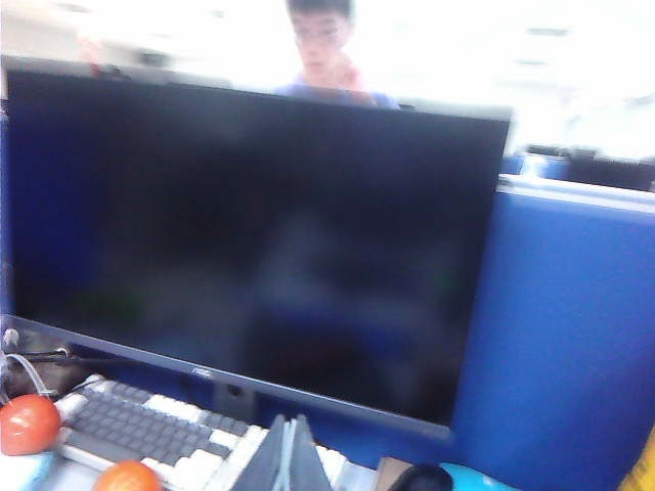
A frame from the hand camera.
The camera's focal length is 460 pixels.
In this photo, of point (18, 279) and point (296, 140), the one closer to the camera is point (296, 140).
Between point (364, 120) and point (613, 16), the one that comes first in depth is point (364, 120).
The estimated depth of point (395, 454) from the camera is 67.9 cm.
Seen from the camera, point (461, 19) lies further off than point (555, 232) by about 290.6 cm.
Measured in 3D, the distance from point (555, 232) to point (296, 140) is 32.4 cm.
